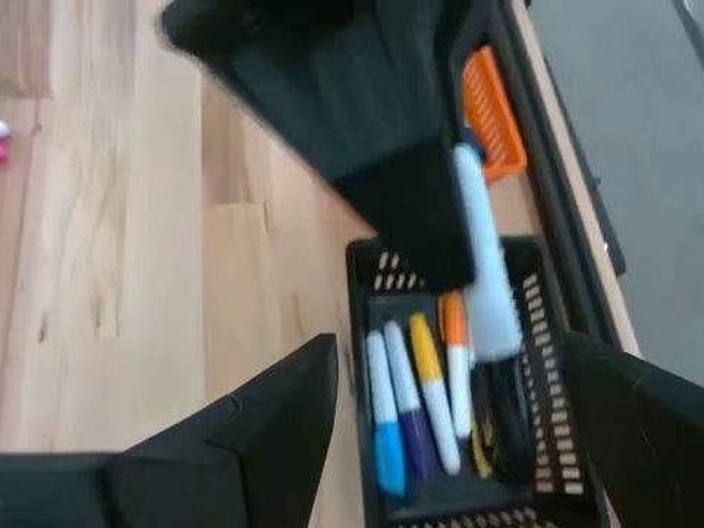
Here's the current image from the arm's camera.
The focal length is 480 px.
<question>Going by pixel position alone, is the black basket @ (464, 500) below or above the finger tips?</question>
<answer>Below.</answer>
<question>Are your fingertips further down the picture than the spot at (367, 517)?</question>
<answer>No.</answer>
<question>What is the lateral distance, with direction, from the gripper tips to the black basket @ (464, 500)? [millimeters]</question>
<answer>21 mm to the right.</answer>
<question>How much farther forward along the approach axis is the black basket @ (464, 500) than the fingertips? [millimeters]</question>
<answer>101 mm.</answer>
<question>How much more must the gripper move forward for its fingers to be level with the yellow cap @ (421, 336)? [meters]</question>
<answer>0.151 m.</answer>
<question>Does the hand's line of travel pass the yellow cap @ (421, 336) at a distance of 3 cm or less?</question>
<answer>No.</answer>
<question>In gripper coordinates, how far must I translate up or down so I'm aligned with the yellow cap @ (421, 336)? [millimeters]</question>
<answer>81 mm down.</answer>
